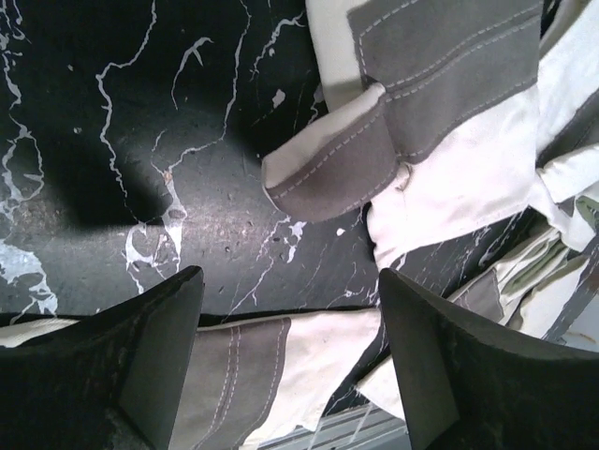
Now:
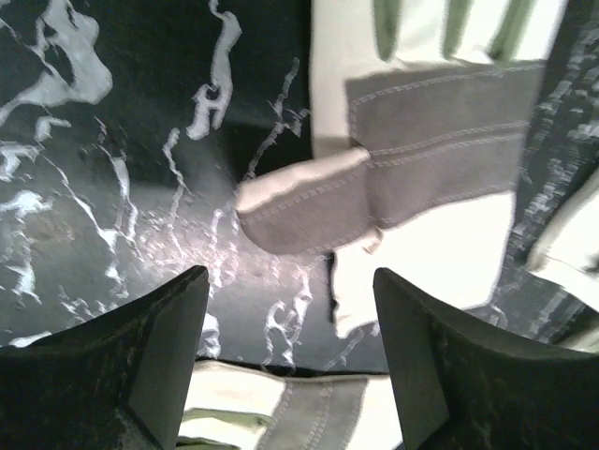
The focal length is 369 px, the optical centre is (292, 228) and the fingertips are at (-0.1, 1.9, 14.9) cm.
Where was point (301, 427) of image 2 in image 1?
[206, 389]
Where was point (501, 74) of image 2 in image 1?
out of view
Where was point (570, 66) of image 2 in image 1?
out of view
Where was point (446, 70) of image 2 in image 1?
out of view
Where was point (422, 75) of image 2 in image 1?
out of view
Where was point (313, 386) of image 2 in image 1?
[215, 336]
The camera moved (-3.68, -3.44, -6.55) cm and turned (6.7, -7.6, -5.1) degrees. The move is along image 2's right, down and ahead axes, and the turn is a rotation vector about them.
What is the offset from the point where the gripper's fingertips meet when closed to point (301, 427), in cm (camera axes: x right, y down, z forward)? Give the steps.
Match in image 1: (206, 389)
Lens distortion: small
With the camera's turn undone = (206, 389) rotated by (-6.7, 7.6, 5.1) degrees = (237, 432)
Shift in x = 237 − 301 = -64 px
Pixels from centre = 237 − 292 = -55 px
Depth = (focal length × move right − pixels from centre × move ahead) ÷ shift = (369 × (-3.68) − (-55) × (-6.55)) ÷ (-64) = (-1357.92 − 360.25) ÷ (-64) = -1718.17 ÷ (-64) = 26.8 cm
Right of the camera ≈ 0.7 cm
Down from the camera ≈ 14.6 cm
From the fingertips = (right, down, depth) − fingertips = (0.7, 14.6, 26.8) − (-0.1, 1.9, 14.9) = (0.8, 12.7, 11.9) cm
Between the fingers? no
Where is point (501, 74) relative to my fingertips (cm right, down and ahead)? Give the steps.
Match in image 1: out of view, so can't triangulate
Depth ≈ 18.6 cm
Right of the camera ≈ 10.7 cm
Down from the camera ≈ -7.9 cm
From the fingertips = (right, down, depth) − fingertips = (10.7, -7.9, 18.6) − (-0.1, 1.9, 14.9) = (10.8, -9.8, 3.7) cm
Between the fingers? no
